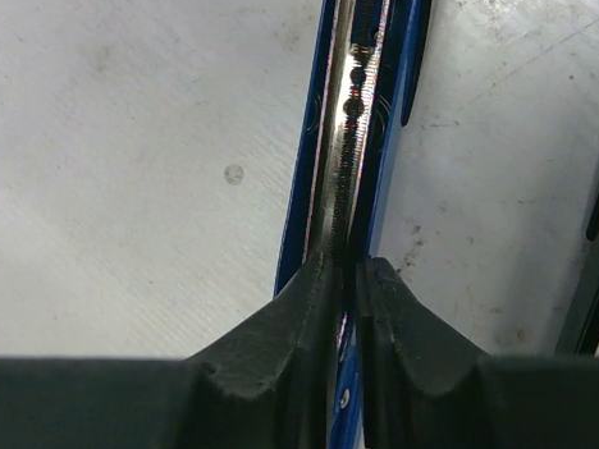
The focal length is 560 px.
Query: So which is further, pixel <143, 319> or pixel <526, 252>?
[a] pixel <526, 252>
[b] pixel <143, 319>
Result: b
Query: Of the two, pixel <339, 204> and pixel <22, 111>, which one is farther back?
[a] pixel <339, 204>
[b] pixel <22, 111>
Result: b
Query: In three-dimensional space, how far apart are pixel <339, 204> and pixel <143, 319>?
[a] 0.103 m
[b] 0.146 m
Result: a
